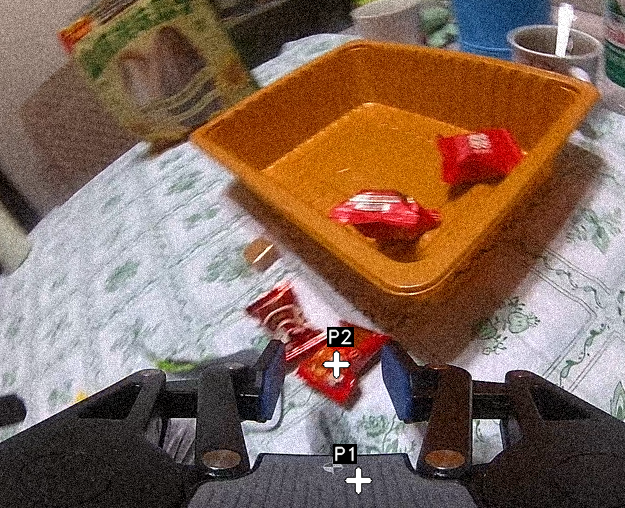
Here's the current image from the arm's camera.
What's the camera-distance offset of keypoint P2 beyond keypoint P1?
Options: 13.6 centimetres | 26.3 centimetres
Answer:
13.6 centimetres
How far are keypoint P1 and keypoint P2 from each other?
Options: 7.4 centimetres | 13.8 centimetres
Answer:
13.8 centimetres
